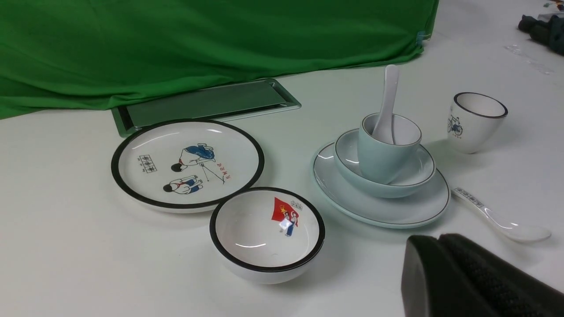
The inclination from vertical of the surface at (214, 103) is 90°.
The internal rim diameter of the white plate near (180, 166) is 17.7 centimetres.
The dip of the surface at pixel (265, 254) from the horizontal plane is 6°.
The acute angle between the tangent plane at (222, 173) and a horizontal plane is 1°.
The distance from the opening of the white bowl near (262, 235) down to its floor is 4.6 centimetres.
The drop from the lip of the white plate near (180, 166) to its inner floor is 1.8 centimetres.
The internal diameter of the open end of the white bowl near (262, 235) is 10.6 centimetres.
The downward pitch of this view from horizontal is 37°.
